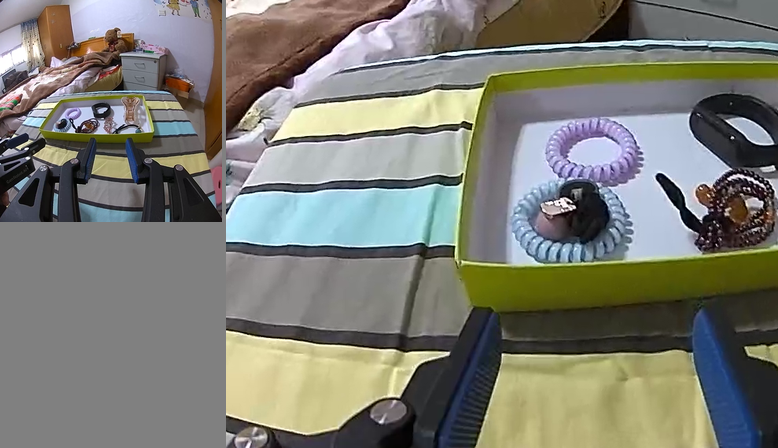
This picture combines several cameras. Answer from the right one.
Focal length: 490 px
Q1. How much depth separates pixel [472, 346] from pixel [462, 116]?
A1. About 8.1 inches

Q2. How much depth separates pixel [775, 436] from the lime-green box near [681, 282]?
A2. About 4.6 inches

Q3. How much depth separates the striped tablecloth near [603, 400] from pixel [563, 191]?
A3. About 2.3 inches

Q4. How much depth separates pixel [395, 80] from pixel [295, 83]?
A4. About 6.2 inches

Q5. From this vantage point, how far off is pixel [590, 143]?
A5. About 10.8 inches

